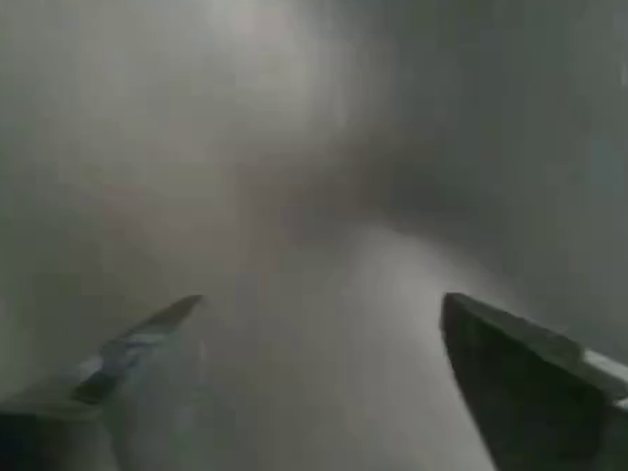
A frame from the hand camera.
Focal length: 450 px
**Question:** If I'm looking through this camera, how far away is the point at (284, 345)? Measure in inches. Return JSON.
**Answer:** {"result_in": 8.9}

**Question:** depth of the point at (501, 420)
Measure in inches. Return JSON.
**Answer:** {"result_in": 3.3}

**Question:** Estimate the distance from the camera to the point at (592, 373). Measure in inches. Return JSON.
**Answer:** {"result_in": 2.7}

**Question:** Give me the range from the camera to the point at (187, 175). Measure in inches. Return JSON.
**Answer:** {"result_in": 8.4}

**Question:** From the camera, how far is the point at (146, 81)? Measure in inches. Return JSON.
**Answer:** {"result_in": 8.1}

**Question:** How far into the scene is the point at (291, 100), counting from the camera? Measure in inches. Return JSON.
**Answer:** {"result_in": 8.0}

